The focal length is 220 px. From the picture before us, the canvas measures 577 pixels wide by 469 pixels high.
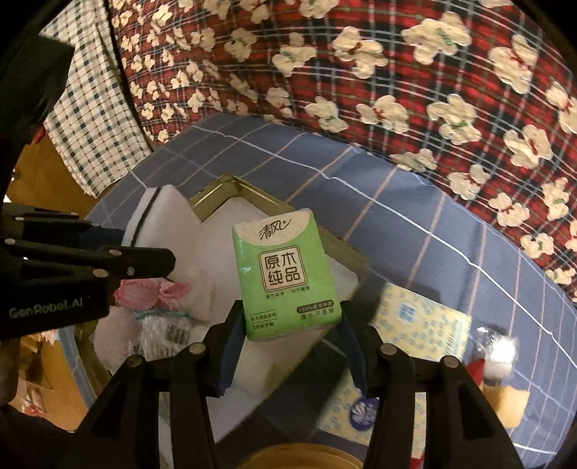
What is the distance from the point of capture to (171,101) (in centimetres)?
52.1

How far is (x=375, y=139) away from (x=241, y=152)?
224 millimetres

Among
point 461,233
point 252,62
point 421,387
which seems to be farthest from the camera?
point 252,62

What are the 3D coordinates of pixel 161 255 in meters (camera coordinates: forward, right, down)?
(0.119, -0.079, 0.004)

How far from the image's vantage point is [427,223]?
0.835 ft

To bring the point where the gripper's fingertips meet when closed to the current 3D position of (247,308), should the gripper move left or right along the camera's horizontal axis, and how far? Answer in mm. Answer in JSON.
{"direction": "left", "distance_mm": 23}

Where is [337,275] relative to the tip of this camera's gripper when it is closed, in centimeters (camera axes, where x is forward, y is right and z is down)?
(8.5, 4.5, -1.0)

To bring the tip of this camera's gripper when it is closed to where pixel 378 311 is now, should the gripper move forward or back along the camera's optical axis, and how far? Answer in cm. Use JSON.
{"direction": "forward", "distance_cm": 2.6}

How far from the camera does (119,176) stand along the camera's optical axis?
740 mm

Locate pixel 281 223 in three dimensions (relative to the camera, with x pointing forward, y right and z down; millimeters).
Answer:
(125, -5, -14)

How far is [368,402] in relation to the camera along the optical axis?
11.9cm

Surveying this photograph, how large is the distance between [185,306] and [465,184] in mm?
394

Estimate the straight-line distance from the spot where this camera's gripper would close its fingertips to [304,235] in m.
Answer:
0.044

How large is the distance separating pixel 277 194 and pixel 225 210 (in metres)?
0.072

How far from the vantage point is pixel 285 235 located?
12.2 cm

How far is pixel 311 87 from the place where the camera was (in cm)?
27.2

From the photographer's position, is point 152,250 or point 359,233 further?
point 359,233

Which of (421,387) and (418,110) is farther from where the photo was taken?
(418,110)

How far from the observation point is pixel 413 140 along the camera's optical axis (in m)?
0.253

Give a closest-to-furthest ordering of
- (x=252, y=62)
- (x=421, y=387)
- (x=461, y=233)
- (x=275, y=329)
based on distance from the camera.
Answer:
(x=421, y=387) → (x=275, y=329) → (x=461, y=233) → (x=252, y=62)

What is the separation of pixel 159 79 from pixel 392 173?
0.728 metres

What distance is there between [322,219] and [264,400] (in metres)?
0.209

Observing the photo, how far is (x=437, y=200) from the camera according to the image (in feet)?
0.894

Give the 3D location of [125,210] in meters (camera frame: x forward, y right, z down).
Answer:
(0.306, -0.290, -0.067)

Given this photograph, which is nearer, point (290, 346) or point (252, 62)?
point (290, 346)

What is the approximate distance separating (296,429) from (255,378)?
7.0cm

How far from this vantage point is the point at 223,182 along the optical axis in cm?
24.9
